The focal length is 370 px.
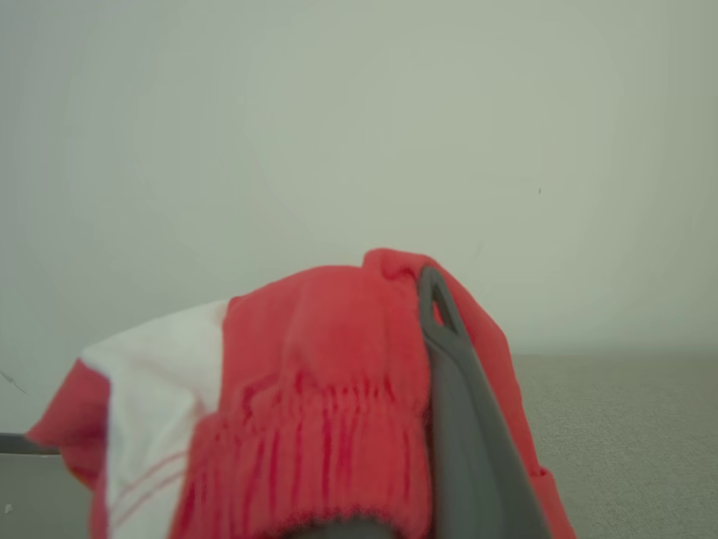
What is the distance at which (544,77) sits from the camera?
459 mm

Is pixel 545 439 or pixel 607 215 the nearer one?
pixel 545 439

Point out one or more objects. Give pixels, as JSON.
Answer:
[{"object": "shorts", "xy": [322, 389]}]

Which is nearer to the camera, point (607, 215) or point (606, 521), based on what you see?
point (606, 521)

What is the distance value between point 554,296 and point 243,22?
0.598 meters

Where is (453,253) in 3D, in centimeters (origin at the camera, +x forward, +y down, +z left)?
(56.8, -2.6, -15.0)

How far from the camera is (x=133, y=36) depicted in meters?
0.466

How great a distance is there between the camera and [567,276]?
573 millimetres

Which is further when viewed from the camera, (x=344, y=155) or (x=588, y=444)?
(x=344, y=155)

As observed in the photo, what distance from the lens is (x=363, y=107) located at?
1.608 feet

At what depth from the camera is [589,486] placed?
0.341 m

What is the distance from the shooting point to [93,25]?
1.511ft

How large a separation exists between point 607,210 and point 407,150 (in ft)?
1.054

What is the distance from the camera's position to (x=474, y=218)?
542 millimetres

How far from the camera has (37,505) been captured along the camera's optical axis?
618 mm

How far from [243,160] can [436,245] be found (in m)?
0.304

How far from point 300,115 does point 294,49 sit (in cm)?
7.9

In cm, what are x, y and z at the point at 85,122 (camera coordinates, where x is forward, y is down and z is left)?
(50.9, -19.4, 35.9)
